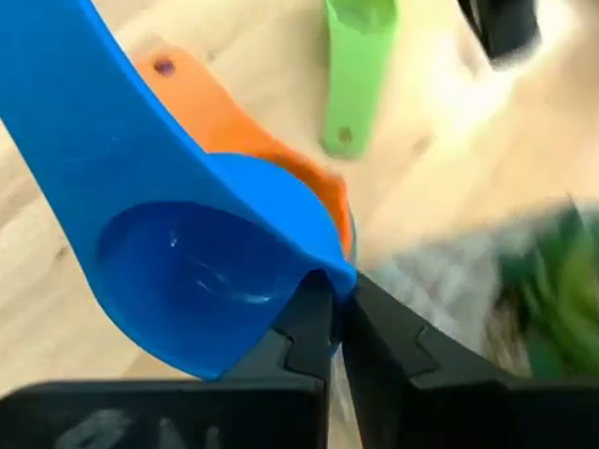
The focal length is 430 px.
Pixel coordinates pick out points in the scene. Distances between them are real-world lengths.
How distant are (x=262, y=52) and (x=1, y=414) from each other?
272mm

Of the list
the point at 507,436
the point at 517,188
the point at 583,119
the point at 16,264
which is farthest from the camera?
the point at 583,119

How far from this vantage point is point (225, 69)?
0.264 metres

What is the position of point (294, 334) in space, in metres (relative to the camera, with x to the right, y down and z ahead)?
(-0.001, 0.018, 0.072)

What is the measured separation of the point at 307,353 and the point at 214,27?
25.4cm

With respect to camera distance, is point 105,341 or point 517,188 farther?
point 517,188

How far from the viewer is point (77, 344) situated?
20.5 cm

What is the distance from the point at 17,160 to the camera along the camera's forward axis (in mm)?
214

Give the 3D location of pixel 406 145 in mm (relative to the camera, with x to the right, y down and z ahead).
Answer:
(73, -54, 294)

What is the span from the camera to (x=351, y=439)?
0.238 metres

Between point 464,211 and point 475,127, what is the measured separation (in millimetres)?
68

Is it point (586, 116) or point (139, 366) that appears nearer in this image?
point (139, 366)

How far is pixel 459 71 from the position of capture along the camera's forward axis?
32.4 cm

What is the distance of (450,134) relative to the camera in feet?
1.011

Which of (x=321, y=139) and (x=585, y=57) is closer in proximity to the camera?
(x=321, y=139)

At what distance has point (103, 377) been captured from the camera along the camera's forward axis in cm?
20.6

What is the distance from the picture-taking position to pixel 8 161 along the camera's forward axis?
213 mm

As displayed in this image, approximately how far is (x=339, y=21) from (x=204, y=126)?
0.139 m

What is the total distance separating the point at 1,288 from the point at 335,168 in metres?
0.190

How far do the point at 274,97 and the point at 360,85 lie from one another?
0.184 ft

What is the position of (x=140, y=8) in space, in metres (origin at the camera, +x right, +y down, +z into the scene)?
(-0.095, -0.129, 0.255)

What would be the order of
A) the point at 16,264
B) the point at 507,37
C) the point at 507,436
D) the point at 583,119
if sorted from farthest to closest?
the point at 583,119 > the point at 16,264 > the point at 507,37 > the point at 507,436

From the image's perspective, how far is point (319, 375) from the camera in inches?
2.37
